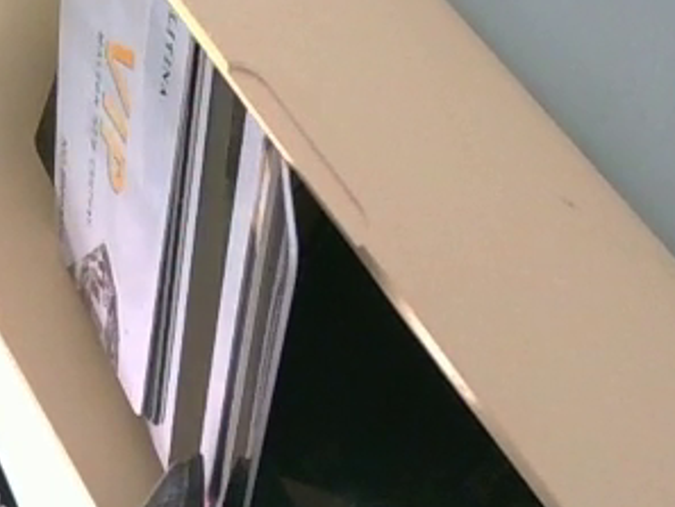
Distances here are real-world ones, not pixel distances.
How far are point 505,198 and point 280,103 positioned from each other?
2.6 cm

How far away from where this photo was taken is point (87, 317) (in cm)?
19.5

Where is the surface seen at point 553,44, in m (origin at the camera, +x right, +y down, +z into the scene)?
(0.026, -0.025, 0.129)

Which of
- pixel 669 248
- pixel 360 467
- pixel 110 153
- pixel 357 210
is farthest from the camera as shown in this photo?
pixel 110 153

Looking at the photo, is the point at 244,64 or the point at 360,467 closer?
the point at 244,64

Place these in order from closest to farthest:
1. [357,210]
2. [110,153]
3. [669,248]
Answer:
[357,210]
[669,248]
[110,153]

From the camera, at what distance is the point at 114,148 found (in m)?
0.169

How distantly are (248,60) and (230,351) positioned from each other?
0.054 meters

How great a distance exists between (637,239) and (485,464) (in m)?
0.036

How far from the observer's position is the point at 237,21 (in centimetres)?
11.1

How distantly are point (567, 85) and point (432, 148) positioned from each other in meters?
0.027

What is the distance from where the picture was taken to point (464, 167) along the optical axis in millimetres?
111

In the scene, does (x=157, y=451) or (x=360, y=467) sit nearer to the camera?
(x=360, y=467)

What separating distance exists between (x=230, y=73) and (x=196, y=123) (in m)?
0.038

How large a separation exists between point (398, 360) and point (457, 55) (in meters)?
0.040

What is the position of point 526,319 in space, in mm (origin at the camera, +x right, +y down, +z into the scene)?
(18, 7, 99)

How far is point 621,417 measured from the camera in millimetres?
96

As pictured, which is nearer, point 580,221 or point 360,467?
point 580,221

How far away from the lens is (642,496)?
0.296ft

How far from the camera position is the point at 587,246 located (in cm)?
11.0

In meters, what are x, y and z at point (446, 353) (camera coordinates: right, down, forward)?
(0.010, 0.009, 0.092)

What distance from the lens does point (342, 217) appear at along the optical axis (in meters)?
0.098

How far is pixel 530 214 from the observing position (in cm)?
11.0
